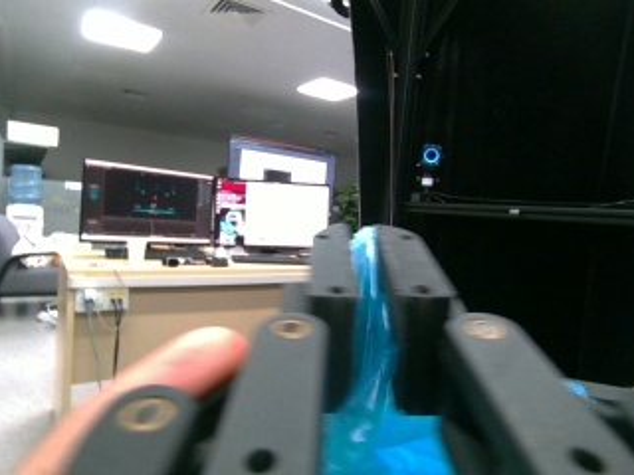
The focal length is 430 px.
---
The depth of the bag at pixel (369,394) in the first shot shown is 0.09 metres.
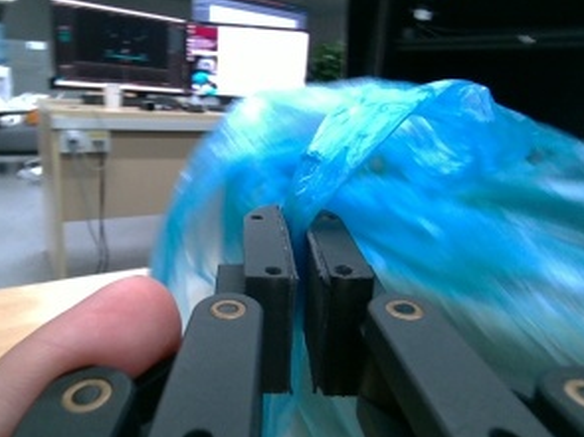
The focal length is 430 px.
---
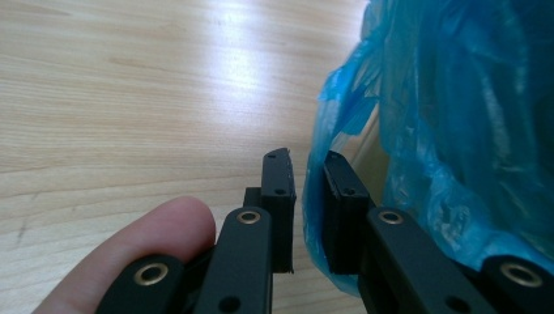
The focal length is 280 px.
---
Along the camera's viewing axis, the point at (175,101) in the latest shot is 0.18 metres out.
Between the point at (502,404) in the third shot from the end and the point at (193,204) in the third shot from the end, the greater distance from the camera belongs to the point at (193,204) in the third shot from the end.
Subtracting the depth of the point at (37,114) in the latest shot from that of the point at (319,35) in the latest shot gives 0.16 metres.
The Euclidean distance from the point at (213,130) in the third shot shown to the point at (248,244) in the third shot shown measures 0.12 metres.
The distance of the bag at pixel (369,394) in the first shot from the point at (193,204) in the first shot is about 2.20 metres.
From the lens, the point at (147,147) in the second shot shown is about 1.62 metres away.
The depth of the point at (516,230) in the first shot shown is 1.38 metres.
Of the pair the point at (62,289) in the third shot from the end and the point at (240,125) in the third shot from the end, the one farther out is the point at (240,125) in the third shot from the end.
